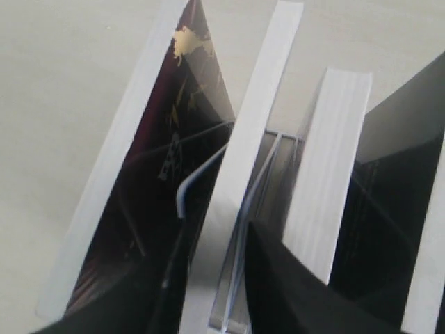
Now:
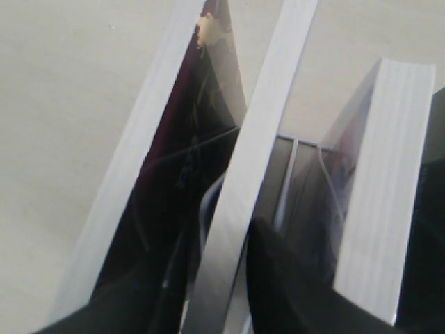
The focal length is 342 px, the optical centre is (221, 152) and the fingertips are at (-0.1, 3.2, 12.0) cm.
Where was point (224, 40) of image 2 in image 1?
[202, 48]
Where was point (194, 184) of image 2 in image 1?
[176, 176]
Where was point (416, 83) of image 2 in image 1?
[355, 90]
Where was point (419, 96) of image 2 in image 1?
[357, 102]
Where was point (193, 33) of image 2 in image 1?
[169, 46]
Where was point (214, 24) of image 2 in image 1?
[190, 35]
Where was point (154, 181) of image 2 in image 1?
[136, 173]
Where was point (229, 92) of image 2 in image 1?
[210, 92]
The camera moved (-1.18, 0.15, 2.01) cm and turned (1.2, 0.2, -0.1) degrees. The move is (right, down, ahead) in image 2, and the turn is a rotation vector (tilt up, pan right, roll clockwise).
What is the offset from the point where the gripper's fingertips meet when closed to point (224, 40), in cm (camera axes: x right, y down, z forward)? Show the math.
In image 1: (202, 48)
Lens distortion: small
With the camera's turn undone = (202, 48) rotated by (-1.2, -0.2, 0.1) degrees = (201, 56)
Parallax in x = 201 - 224 = -23 px
Pixels from centre = 201 - 221 = -20 px
Depth = (focal length · move right - pixels from centre · move ahead) / parallax = (342 · (-1.18) - (-20) · 2.01) / (-23) = (-403.56 - (-40.2)) / (-23) = -363.36 / (-23) = 15.8 cm
Right of the camera = (x - centre x) · depth / focal length = (224 - 221) · 15.8 / 342 = 0.1 cm
Down from the camera = (y - centre y) · depth / focal length = (40 - 152) · 15.8 / 342 = -5.2 cm
From the fingertips = (right, down, depth) - fingertips = (0.1, -5.2, 15.8) - (-0.1, 3.2, 12.0) = (0.2, -8.4, 3.8) cm
Would closing now pinch that exact spot? no
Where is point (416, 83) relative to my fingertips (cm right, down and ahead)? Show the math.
In image 1: (355, 90)
Lens distortion: small
With the camera's turn undone = (355, 90) rotated by (-1.2, -0.2, 0.1) degrees = (353, 98)
Parallax in x = 353 - 416 = -63 px
Pixels from centre = 353 - 221 = 132 px
Depth = (focal length · move right - pixels from centre · move ahead) / parallax = (342 · (-1.18) - 132 · 2.01) / (-63) = (-403.56 - 265.32) / (-63) = -668.88 / (-63) = 10.6 cm
Right of the camera = (x - centre x) · depth / focal length = (416 - 221) · 10.6 / 342 = 6.0 cm
Down from the camera = (y - centre y) · depth / focal length = (83 - 152) · 10.6 / 342 = -2.1 cm
From the fingertips = (right, down, depth) - fingertips = (6.0, -2.1, 10.6) - (-0.1, 3.2, 12.0) = (6.1, -5.3, -1.4) cm
Would closing now pinch that exact spot? no
